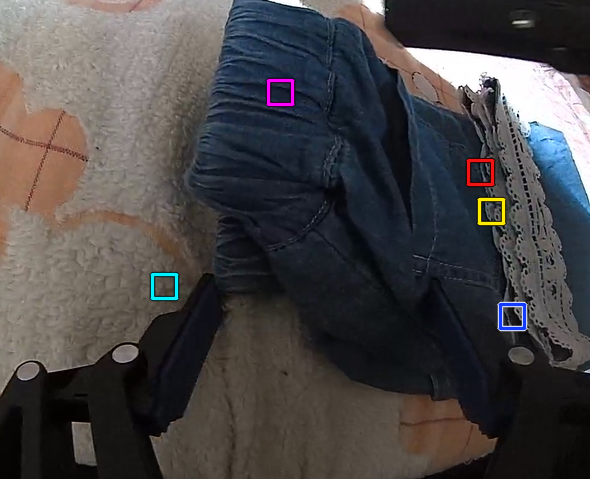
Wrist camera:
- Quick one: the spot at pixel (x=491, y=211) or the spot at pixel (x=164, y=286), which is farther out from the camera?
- The spot at pixel (x=491, y=211)
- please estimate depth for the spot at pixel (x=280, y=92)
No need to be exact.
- 10 centimeters
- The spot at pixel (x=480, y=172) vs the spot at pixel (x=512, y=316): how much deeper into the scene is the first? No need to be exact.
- 4 centimeters
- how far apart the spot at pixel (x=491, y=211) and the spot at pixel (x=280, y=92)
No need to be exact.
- 15 centimeters
